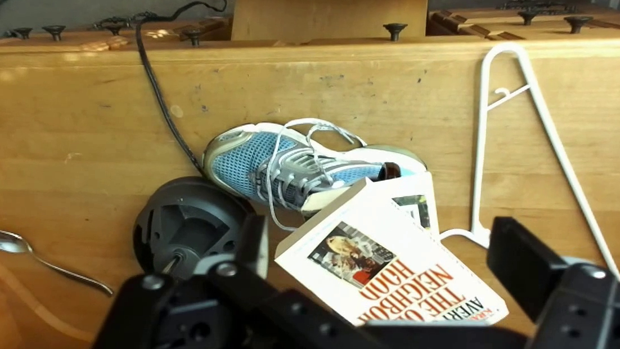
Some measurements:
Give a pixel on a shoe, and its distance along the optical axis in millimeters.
(x=284, y=168), 448 mm

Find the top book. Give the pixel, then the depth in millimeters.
(x=396, y=257), 333 mm

